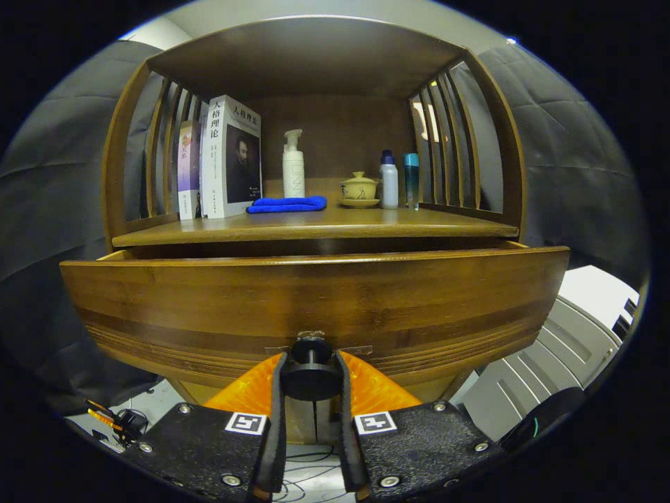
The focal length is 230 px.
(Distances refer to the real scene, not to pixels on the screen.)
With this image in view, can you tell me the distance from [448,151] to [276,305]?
444mm

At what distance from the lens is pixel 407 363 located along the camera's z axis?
0.157m

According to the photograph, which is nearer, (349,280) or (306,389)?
(306,389)

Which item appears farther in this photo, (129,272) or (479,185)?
(479,185)

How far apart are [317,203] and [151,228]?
0.942 ft

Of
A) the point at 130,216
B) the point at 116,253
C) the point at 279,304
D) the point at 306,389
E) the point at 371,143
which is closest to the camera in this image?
the point at 306,389

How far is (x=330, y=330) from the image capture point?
0.478 ft

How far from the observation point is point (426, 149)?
0.473 meters

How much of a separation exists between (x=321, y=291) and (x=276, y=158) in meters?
0.489

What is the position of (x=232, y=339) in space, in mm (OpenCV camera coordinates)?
(-74, 74, 143)

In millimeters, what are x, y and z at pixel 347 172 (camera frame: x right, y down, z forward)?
(34, -222, 535)

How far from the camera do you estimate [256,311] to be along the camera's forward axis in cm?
13.9

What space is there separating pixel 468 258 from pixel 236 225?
0.231 m

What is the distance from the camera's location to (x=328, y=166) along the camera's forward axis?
0.526m

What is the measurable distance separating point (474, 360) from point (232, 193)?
434 mm

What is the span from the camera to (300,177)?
0.434m

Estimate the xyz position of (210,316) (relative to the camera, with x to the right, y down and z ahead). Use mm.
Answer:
(-87, 53, 137)

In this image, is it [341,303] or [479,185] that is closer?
[341,303]

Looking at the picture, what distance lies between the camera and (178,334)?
0.458 ft

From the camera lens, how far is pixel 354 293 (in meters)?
0.142

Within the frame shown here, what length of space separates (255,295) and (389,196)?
0.370m

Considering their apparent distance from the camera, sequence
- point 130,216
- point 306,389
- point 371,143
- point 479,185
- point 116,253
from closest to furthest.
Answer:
point 306,389, point 116,253, point 130,216, point 479,185, point 371,143

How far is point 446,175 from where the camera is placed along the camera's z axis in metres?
0.394
